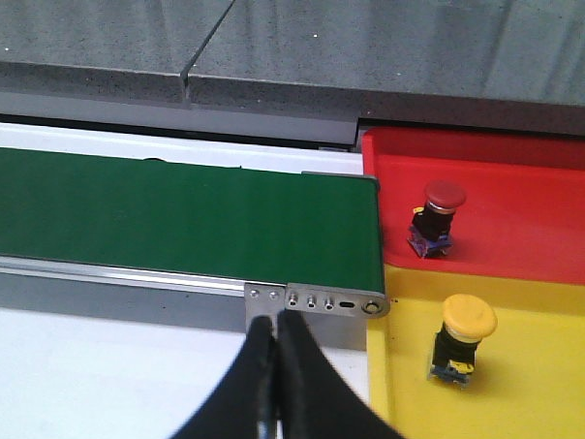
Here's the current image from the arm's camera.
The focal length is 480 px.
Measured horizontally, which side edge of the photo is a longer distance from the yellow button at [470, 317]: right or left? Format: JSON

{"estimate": "left"}

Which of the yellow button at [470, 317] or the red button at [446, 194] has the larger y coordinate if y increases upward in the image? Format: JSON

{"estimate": "the red button"}

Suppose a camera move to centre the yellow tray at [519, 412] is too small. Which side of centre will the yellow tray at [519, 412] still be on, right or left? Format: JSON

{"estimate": "right"}

